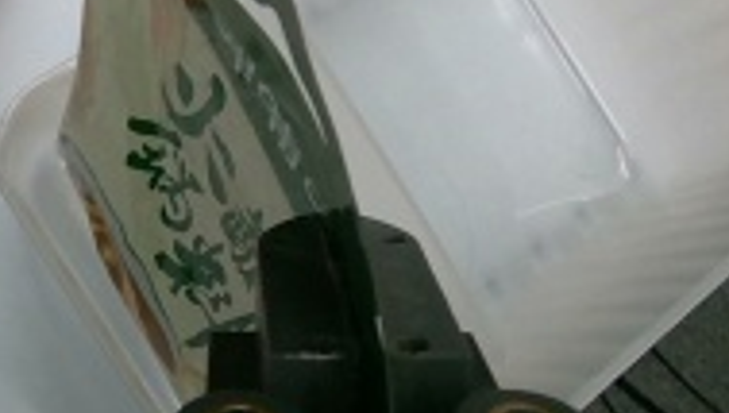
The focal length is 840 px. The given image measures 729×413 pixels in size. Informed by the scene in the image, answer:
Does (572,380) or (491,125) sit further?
(491,125)

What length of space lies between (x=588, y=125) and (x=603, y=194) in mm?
28

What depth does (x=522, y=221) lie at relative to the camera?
1.063ft

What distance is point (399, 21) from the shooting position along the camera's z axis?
1.045 ft

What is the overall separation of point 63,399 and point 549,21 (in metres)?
0.231

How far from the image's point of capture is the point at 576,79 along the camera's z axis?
1.132 feet

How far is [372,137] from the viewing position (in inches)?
12.00

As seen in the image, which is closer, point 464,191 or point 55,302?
point 55,302

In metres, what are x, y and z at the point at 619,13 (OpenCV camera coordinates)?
(0.093, -0.071, 0.326)

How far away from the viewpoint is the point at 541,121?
0.336 metres

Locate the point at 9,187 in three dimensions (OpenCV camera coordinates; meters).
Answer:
(-0.095, -0.005, 0.215)

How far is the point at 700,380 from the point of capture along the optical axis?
45.85 inches

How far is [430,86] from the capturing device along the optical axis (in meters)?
0.319

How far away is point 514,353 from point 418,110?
0.308ft

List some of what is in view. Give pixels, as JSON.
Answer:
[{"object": "clear plastic tub", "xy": [676, 133]}, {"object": "silver-green packet", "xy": [183, 156]}]

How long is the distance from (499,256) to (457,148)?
43 mm

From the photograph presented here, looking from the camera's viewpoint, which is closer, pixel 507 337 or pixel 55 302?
pixel 55 302

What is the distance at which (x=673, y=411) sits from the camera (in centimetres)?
114.1
